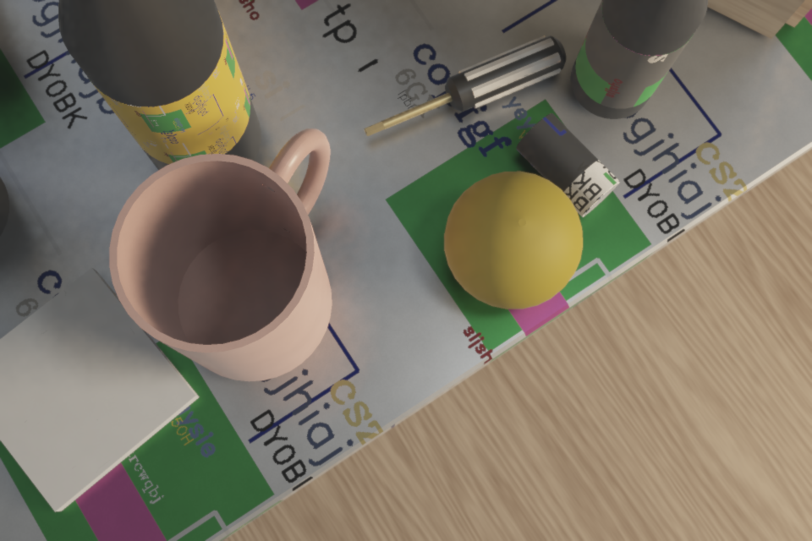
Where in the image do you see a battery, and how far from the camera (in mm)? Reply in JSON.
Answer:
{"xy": [567, 164], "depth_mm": 475}

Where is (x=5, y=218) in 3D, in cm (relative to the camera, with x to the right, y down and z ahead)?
(-20.7, -2.7, 48.7)

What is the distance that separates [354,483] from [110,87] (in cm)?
104.4

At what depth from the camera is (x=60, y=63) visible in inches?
20.04

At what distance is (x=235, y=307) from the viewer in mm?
478

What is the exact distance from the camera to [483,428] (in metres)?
1.361

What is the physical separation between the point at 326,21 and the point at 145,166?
0.126 metres

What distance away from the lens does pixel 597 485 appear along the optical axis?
4.417ft

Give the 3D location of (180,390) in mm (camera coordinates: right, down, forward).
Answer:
(-111, 59, 464)

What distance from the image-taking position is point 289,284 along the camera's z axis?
0.481m

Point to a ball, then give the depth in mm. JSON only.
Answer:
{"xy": [513, 240], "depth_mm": 424}

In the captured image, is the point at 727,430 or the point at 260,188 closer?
the point at 260,188

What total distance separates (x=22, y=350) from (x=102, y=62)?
18.1 centimetres

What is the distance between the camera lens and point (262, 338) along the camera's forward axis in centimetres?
36.7

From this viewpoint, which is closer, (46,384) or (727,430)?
(46,384)

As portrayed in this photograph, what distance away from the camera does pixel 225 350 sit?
1.193 feet

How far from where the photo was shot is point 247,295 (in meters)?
0.479

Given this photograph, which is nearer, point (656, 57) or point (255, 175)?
point (255, 175)

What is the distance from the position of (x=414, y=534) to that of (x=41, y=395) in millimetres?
939
